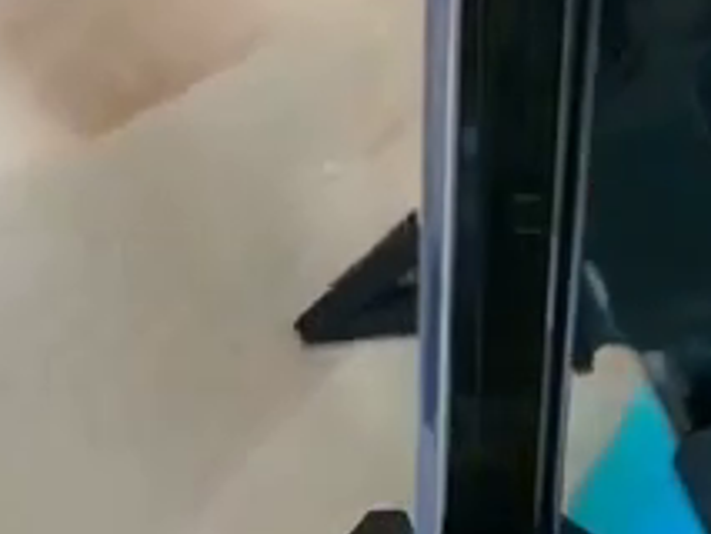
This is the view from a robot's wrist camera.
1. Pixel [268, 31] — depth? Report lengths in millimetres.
352
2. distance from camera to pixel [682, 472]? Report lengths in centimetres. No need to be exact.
27
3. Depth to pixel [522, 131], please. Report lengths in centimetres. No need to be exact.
7
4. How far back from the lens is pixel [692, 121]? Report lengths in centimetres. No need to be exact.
21
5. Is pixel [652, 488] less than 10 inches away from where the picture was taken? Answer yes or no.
No.
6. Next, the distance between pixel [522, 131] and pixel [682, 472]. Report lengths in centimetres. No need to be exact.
22
